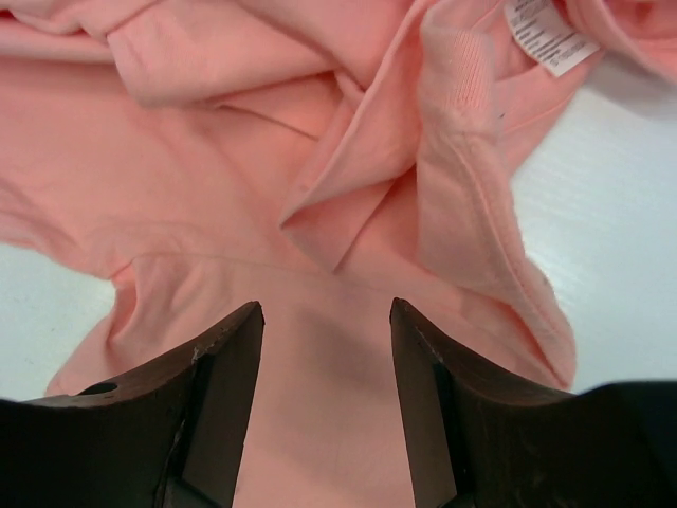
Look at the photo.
(1) Is the white label at (549, 36) or is the ribbed collar at (469, 76) the farther one from the camera?
Solution: the white label
(2) Is the spot at pixel (231, 404) in excess of 20 cm from the lens? Return a boolean.
Solution: false
(3) How far does the spot at pixel (22, 228) lie from the point of view of this shot? A rough figure will do.
Solution: roughly 19 cm
(4) Can you measure the white label at (549, 36) to the ribbed collar at (469, 76)? A rough figure will do.
Solution: roughly 9 cm
(5) Along the viewing direction, how far away is the spot at pixel (340, 366)? A rough figure will do.
Solution: roughly 19 cm
(6) What's the camera's distance to the spot at pixel (347, 77)? A rough figure will do.
Solution: roughly 16 cm
(7) Find the depth of the spot at pixel (399, 64). A rough figure will do.
Solution: roughly 14 cm
